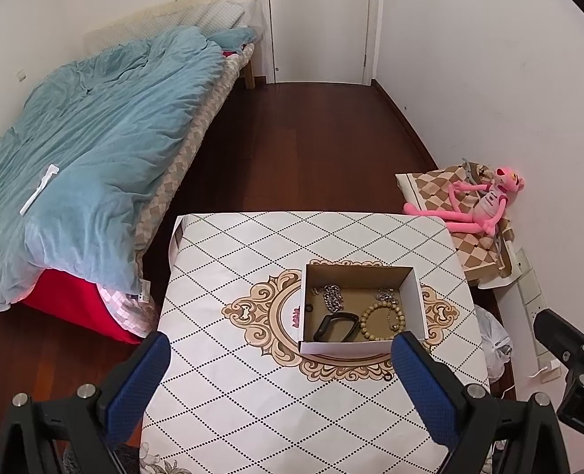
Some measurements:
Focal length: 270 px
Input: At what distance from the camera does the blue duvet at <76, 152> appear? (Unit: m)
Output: 0.61 metres
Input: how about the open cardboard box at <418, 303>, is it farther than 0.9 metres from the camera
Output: no
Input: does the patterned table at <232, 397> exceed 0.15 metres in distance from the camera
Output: yes
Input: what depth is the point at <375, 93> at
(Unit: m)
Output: 2.07 metres
